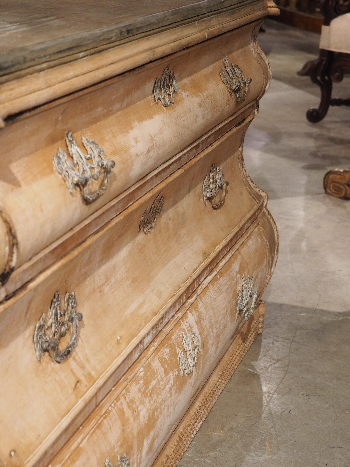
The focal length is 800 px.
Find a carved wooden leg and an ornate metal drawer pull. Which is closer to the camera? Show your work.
Carved wooden leg: pixel (324, 84), depth ≈ 388.3 cm
Ornate metal drawer pull: pixel (57, 328), depth ≈ 117.4 cm
Comparison: 117.4 < 388.3
Closer to the camera: ornate metal drawer pull
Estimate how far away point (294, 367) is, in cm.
189.4
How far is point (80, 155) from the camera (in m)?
1.099
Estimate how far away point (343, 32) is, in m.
3.112
